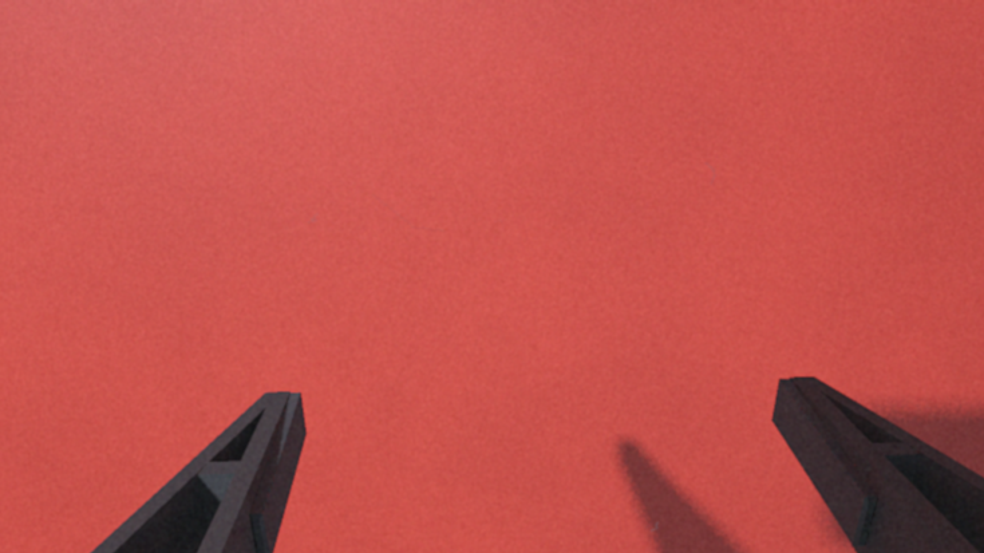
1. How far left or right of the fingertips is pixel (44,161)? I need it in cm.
12.1 left
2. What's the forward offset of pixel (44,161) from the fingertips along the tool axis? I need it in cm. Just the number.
12.3
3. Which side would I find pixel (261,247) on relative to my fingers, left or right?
left
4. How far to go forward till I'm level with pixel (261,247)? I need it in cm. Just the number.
12.2
